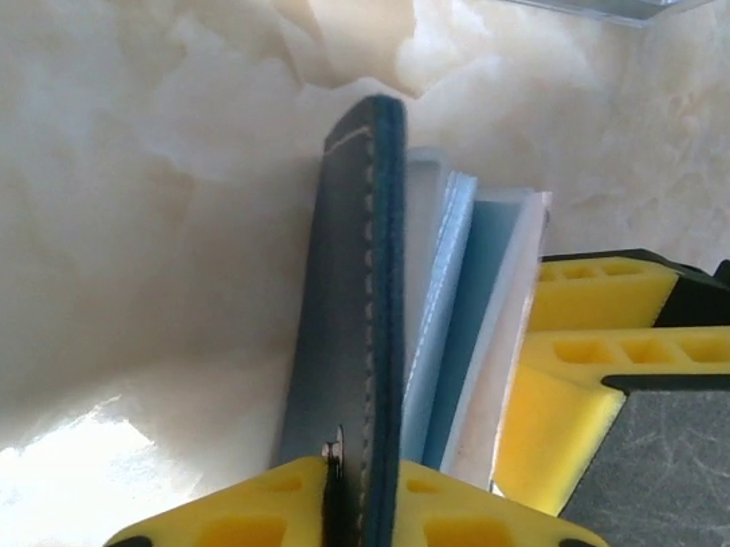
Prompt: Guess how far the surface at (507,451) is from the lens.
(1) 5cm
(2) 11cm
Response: (2)

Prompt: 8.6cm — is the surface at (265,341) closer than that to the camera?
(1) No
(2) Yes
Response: (1)

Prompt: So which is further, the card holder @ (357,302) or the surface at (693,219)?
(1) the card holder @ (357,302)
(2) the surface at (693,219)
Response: (2)

